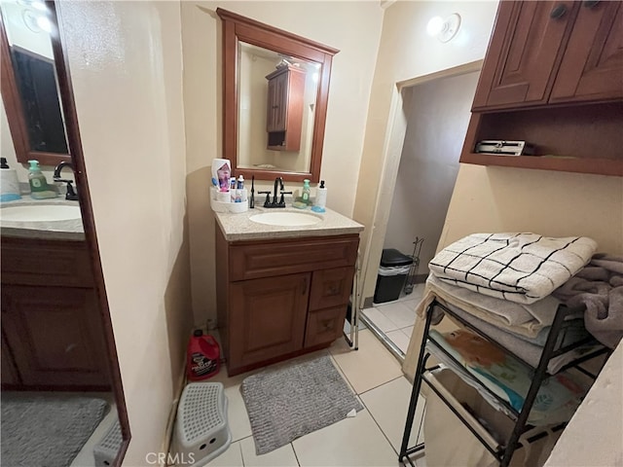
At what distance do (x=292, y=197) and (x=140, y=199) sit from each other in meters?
1.07

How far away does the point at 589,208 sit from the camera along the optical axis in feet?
2.49

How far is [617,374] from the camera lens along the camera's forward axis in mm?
332

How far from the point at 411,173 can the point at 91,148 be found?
2.22m

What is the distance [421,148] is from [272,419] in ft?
7.36

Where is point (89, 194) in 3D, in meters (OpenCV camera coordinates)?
(-0.40, -0.07, 0.43)

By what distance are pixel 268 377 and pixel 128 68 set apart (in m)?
1.48

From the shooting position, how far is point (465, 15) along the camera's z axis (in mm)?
1131

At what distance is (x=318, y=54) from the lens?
149 centimetres

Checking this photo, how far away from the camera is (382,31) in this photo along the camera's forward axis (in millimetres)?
1603

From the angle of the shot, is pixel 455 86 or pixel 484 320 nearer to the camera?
pixel 484 320

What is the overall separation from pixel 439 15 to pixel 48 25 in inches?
63.4

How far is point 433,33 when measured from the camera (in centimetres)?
128

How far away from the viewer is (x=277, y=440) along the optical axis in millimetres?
1098

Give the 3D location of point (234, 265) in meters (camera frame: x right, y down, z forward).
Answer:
(-0.35, 0.14, 1.12)

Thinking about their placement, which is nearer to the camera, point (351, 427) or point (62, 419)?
point (62, 419)

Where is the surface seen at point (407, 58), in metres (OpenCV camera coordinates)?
(0.57, -1.04, 1.44)

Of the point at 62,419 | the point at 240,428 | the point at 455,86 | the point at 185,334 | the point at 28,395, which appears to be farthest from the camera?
the point at 455,86

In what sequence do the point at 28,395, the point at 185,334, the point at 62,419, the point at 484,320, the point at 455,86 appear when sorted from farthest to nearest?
the point at 455,86 > the point at 185,334 > the point at 484,320 > the point at 62,419 > the point at 28,395

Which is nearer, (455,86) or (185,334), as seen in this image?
(185,334)

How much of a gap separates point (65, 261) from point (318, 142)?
4.90 feet

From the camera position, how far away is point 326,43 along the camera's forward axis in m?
1.50

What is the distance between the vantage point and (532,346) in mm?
595
